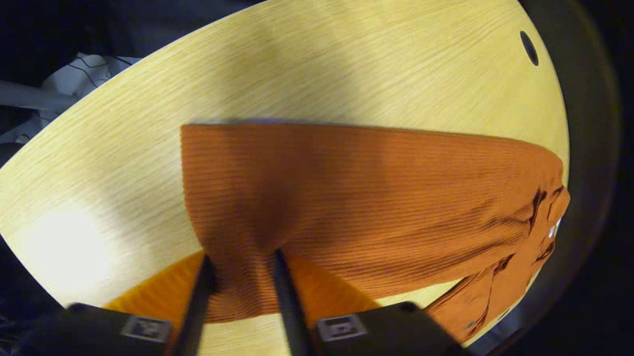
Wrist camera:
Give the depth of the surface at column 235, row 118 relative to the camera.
12.3 cm.
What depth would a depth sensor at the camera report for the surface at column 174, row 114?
11.3 cm.
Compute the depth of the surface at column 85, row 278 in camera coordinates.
11.0 cm.
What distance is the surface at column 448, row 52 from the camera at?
16.1 cm.
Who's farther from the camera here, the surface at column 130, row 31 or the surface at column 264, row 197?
The surface at column 130, row 31.
